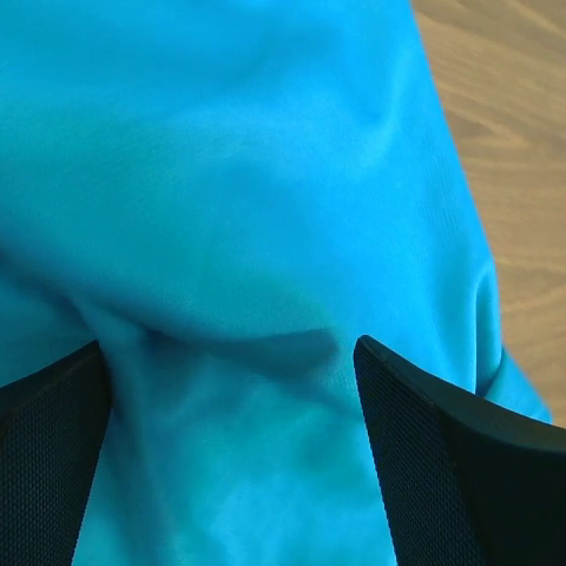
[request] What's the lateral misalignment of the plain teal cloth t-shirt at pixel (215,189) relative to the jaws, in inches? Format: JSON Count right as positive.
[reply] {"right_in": -0.2}
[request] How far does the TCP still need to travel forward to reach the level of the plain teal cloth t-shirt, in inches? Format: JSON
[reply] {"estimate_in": 1.4}
